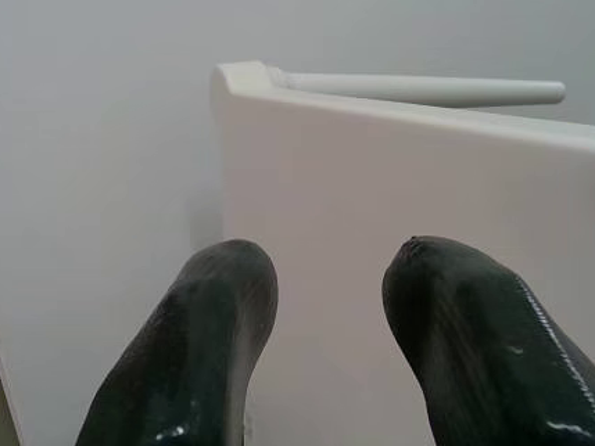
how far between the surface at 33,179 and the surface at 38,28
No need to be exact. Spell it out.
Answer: One hundred twenty-two millimetres
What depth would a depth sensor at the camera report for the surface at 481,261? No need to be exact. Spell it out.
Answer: Eighty-two millimetres
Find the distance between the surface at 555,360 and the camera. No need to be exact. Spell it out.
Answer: Sixty-two millimetres
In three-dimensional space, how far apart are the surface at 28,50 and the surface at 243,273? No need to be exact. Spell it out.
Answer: Four hundred thirty-three millimetres
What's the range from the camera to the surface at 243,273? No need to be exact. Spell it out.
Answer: Eighty-four millimetres
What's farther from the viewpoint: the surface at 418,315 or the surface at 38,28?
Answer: The surface at 38,28
